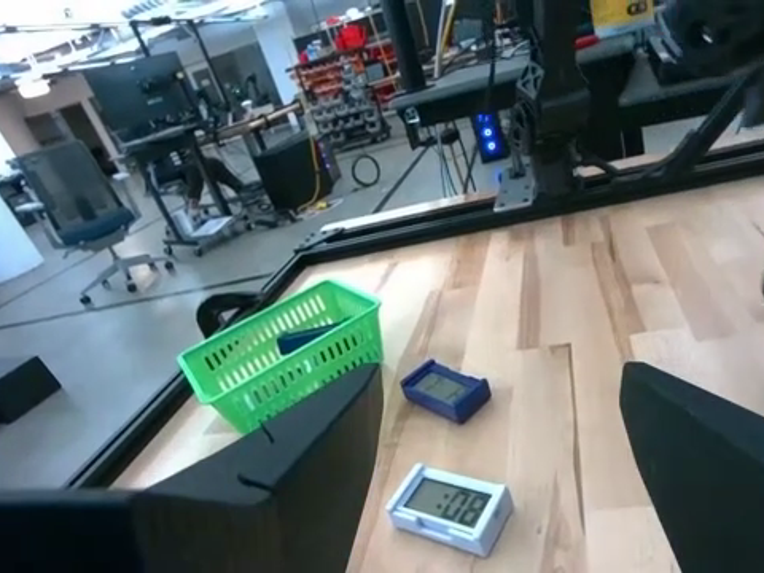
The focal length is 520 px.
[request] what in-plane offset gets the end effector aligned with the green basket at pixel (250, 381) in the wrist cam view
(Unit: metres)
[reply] 0.161 to the left / 0.133 down
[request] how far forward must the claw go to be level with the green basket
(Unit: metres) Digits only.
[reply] 0.231
